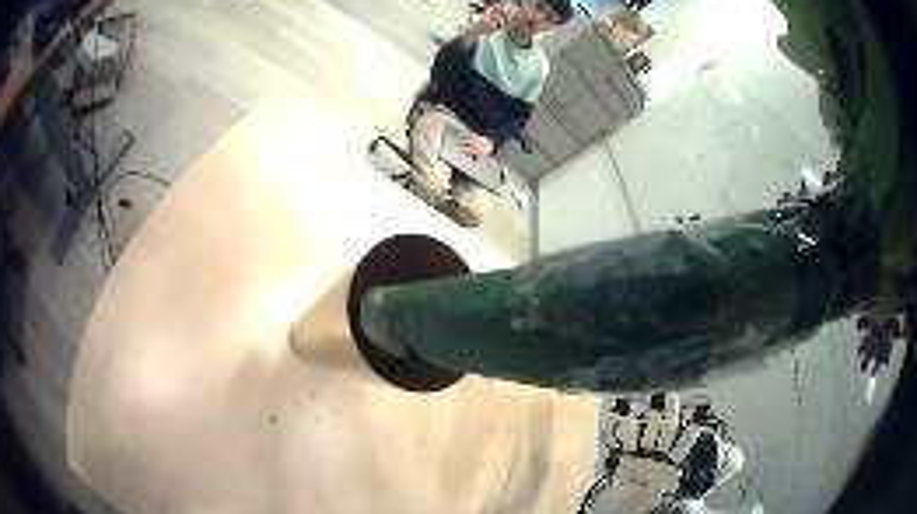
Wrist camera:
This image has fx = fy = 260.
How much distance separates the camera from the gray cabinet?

Approximately 173.6 centimeters.

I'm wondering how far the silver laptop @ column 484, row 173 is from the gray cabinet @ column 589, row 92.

Approximately 146.0 centimeters.

